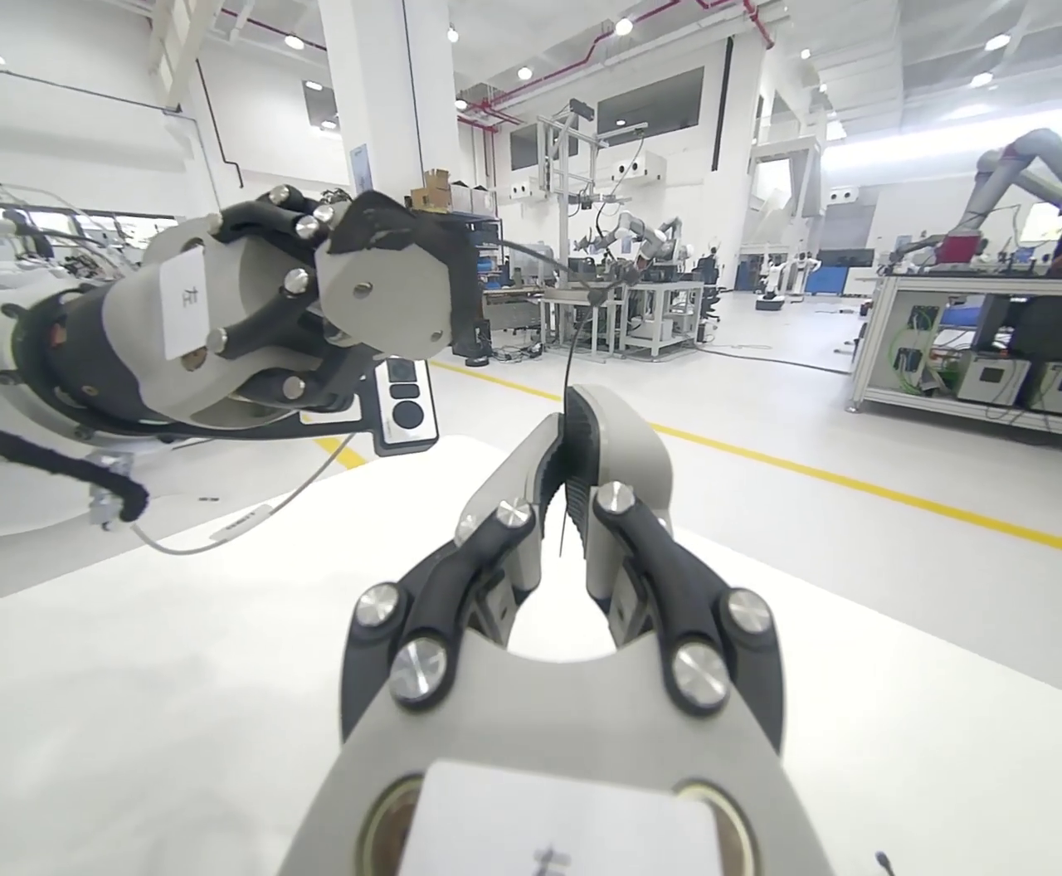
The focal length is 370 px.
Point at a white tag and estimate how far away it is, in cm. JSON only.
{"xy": [481, 820], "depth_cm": 4.2}
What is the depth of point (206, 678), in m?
0.300
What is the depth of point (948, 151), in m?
4.789
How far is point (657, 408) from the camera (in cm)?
268.6
